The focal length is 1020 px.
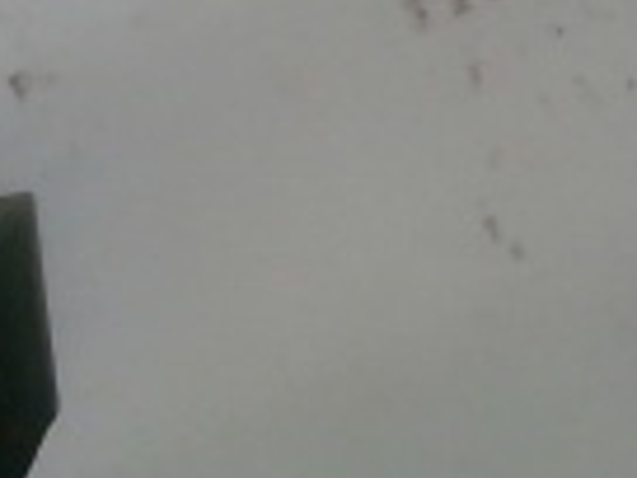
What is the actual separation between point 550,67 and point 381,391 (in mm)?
107

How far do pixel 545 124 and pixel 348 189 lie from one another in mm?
61

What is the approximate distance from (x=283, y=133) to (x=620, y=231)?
0.10 m

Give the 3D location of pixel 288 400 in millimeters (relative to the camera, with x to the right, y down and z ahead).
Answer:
(-8, 48, 307)

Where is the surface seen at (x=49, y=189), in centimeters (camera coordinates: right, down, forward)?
(-7.8, -1.5, 30.1)

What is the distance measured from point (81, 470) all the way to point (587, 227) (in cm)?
16.7

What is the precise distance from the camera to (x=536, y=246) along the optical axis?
0.30m

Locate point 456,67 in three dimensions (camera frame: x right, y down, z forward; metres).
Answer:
(0.041, -0.050, 0.292)

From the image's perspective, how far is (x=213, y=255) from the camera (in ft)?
0.99

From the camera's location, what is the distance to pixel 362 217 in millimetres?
299

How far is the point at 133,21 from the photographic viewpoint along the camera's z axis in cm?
29.4

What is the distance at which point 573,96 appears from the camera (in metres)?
0.29

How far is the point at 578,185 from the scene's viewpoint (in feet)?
0.97

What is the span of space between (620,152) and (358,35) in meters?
0.08

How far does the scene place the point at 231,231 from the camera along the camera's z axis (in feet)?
0.99

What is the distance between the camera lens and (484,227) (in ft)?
0.98

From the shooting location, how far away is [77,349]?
30.7cm

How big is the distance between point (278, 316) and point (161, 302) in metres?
0.04
